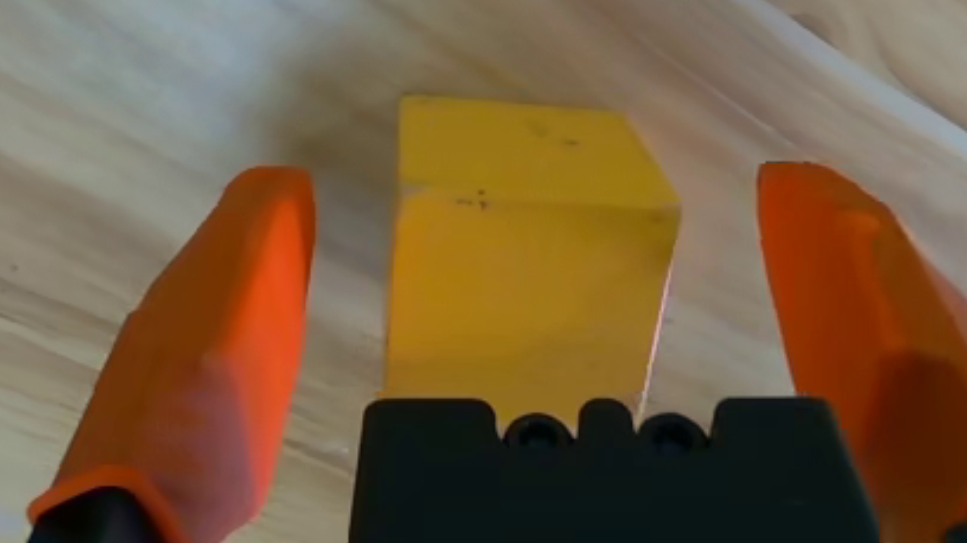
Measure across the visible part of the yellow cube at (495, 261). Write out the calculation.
Physical size ≈ 3.8 cm
Opposite edges: (392, 254), (668, 273)
Apparent size = sqrt((668 - 392)^2 + (273 - 254)^2) = 277 px
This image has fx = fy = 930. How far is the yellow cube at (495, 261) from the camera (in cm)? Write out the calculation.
Depth = focal length * physical size / apparent size = 930 * 3.8 / 277 = 12.8 cm
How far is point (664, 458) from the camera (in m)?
0.077
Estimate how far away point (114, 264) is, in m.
0.167
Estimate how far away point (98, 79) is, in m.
0.155
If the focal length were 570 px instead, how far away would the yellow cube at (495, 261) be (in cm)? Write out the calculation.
Depth = focal length * physical size / apparent size = 570 * 3.8 / 277 = 7.8 cm
